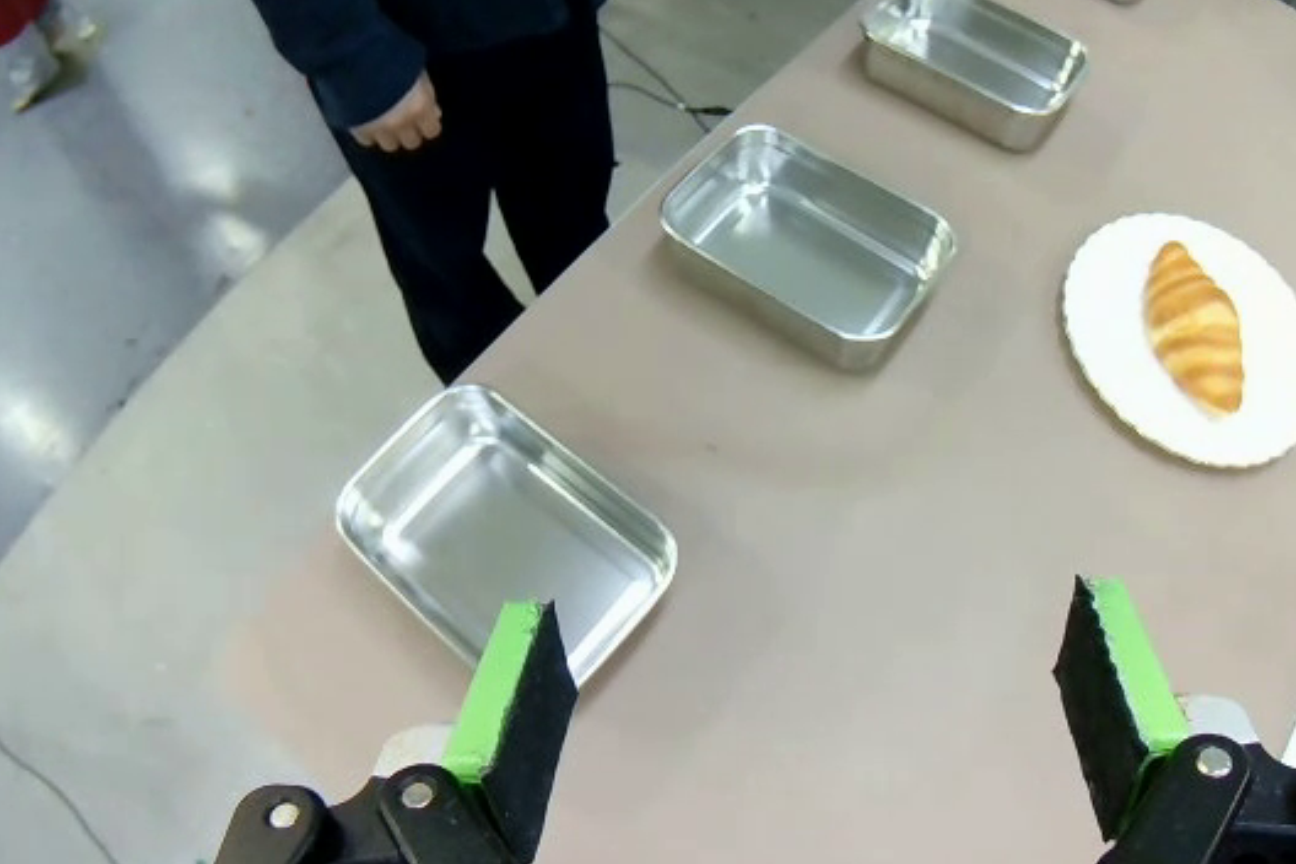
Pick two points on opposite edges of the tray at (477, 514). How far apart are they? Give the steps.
Real size ≈ 18.0 cm
Edges: (390, 439), (619, 640)
Size in pixels = √((619 - 390)² + (640 - 439)²) = 305 px
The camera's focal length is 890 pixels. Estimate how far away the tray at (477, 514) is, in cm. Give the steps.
Distance = focal length · real size / size in pixels = 890 · 18.0 / 305 = 52.5 cm
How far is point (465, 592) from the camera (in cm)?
50.2
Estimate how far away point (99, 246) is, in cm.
179.2
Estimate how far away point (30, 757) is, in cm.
121.3
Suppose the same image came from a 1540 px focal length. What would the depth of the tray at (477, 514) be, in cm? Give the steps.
Distance = focal length · real size / size in pixels = 1540 · 18.0 / 305 = 90.9 cm
